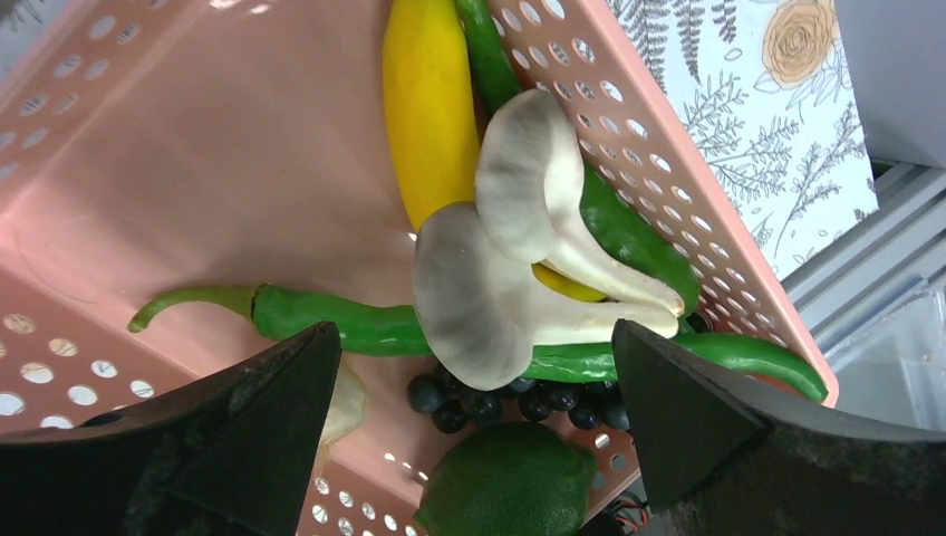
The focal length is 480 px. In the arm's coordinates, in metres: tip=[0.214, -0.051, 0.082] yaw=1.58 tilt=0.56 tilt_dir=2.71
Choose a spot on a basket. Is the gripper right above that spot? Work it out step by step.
Basket: at (195, 161)
Where the gripper would land: (475, 332)
Offset right in the picture ≈ -0.090 m
Offset up in the picture ≈ 0.046 m
Picture right, in the arm's axes = (cos(yaw), sin(yaw)) = (cos(1.58), sin(1.58)) = (-0.009, 1.000)
Picture up, in the arm's axes = (-sin(yaw), cos(yaw)) = (-1.000, -0.009)
Move = offset right × picture right + offset up × picture up = -0.090 × (-0.009, 1.000) + 0.046 × (-1.000, -0.009) = (-0.045, -0.090) m
New position = tip + move = (0.214, -0.051) + (-0.045, -0.090) = (0.169, -0.141) m
Length of the move = √((-0.045)² + (-0.090)²) = 0.101 m
Lined up (within 0.02 m)? 0.101 ≥ 0.02, so no
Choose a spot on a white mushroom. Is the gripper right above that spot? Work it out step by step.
White mushroom: at (530, 172)
Where the gripper would land: (475, 332)
Offset right in the picture ≈ 0.023 m
Offset up in the picture ≈ 0.045 m
Picture right, in the arm's axes = (cos(yaw), sin(yaw)) = (cos(1.58), sin(1.58)) = (-0.009, 1.000)
Picture up, in the arm's axes = (-sin(yaw), cos(yaw)) = (-1.000, -0.009)
Move = offset right × picture right + offset up × picture up = 0.023 × (-0.009, 1.000) + 0.045 × (-1.000, -0.009) = (-0.045, 0.023) m
New position = tip + move = (0.214, -0.051) + (-0.045, 0.023) = (0.169, -0.028) m
Length of the move = √((-0.045)² + 0.023²) = 0.051 m
Lined up (within 0.02 m)? 0.051 ≥ 0.02, so no
